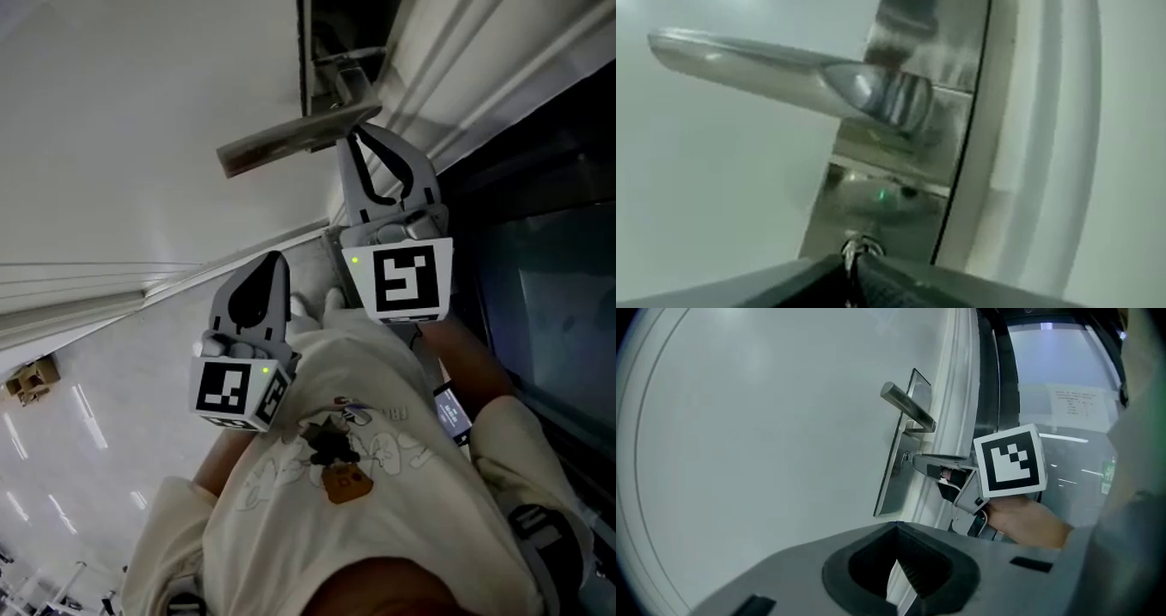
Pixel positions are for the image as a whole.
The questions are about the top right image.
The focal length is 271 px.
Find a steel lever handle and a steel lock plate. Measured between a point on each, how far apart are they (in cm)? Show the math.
Steel lever handle: pixel (761, 66), depth ≈ 9.7 cm
Steel lock plate: pixel (921, 120), depth ≈ 9.2 cm
Offset across the image ≈ 6.1 cm
Depth offset = 9.7 − 9.2 = 0.5 cm
Total distance = √(offset across the image² + depth offset²) = √(6.1² + 0.5²) = 6.1 cm
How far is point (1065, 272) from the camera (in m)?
0.083
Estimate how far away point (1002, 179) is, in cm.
11.4
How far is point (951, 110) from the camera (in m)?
0.135
